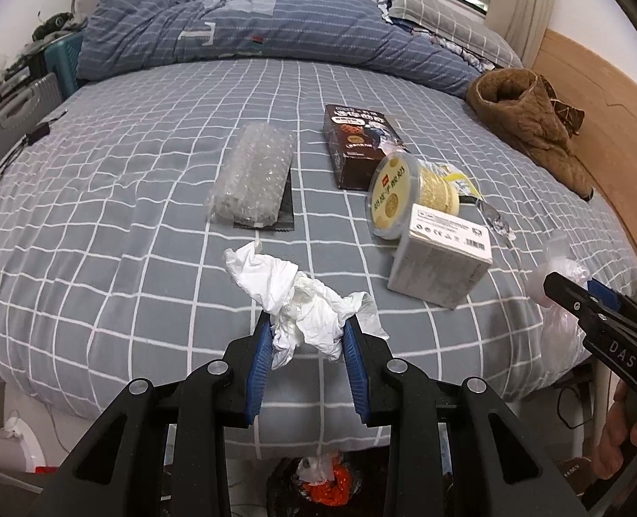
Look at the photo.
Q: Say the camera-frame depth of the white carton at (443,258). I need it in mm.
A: 181 mm.
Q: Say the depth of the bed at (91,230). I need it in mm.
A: 209 mm.
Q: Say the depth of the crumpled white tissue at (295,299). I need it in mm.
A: 109 mm.
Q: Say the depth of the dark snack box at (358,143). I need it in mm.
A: 283 mm.
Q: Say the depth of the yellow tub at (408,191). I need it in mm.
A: 216 mm.
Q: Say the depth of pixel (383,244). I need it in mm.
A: 263 mm.
